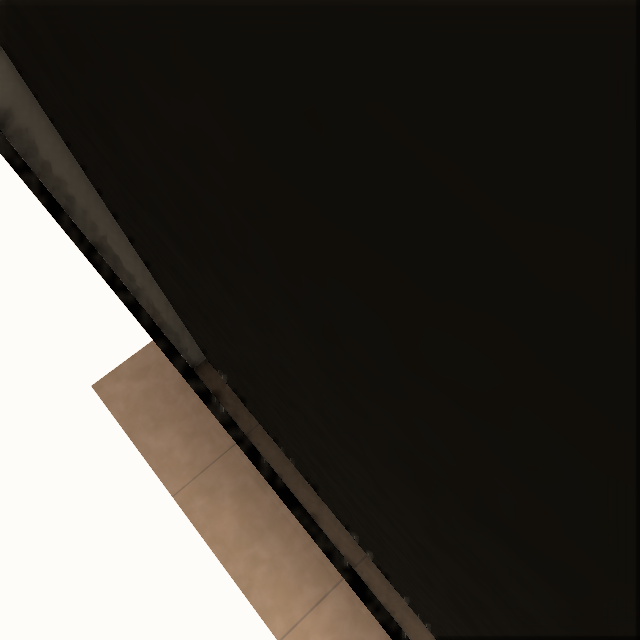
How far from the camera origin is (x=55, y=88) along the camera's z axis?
14.95 inches

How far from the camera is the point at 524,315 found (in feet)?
0.295

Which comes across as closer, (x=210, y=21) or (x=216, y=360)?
(x=210, y=21)

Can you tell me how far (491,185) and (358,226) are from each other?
48mm

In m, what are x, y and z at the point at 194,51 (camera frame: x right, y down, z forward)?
(-0.032, -0.068, 0.131)

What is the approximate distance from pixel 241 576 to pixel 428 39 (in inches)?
57.05

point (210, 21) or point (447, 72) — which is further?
point (210, 21)

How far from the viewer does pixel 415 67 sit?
2.85 inches

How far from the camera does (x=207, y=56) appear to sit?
0.127 m

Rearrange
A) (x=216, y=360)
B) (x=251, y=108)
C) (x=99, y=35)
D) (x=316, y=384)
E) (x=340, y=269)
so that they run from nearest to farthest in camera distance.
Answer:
(x=251, y=108), (x=340, y=269), (x=99, y=35), (x=316, y=384), (x=216, y=360)

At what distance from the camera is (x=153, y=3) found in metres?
0.132

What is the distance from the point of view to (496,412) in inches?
4.94

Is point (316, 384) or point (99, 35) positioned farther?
point (316, 384)

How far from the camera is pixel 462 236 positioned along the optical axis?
0.090 m

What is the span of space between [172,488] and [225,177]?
1360 mm

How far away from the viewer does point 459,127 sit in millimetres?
73

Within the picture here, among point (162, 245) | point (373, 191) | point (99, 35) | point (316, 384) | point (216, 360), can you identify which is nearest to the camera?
point (373, 191)

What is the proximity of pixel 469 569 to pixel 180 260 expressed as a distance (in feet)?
1.059

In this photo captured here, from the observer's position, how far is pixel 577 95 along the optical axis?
0.056m

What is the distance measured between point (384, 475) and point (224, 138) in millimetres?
232

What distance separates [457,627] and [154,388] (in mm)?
1103

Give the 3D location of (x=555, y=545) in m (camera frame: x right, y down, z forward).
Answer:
(0.070, 0.067, 0.153)

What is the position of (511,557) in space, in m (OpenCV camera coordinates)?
(0.075, 0.093, 0.202)
